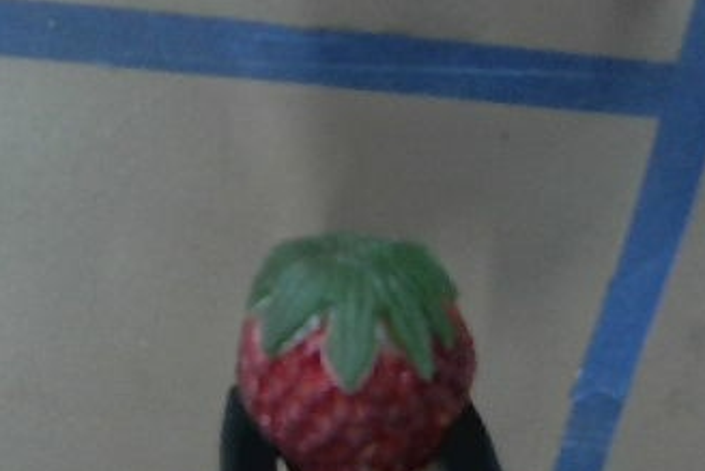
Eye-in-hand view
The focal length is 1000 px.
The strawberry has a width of 3.3 centimeters.
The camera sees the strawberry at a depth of 12.6 centimeters.
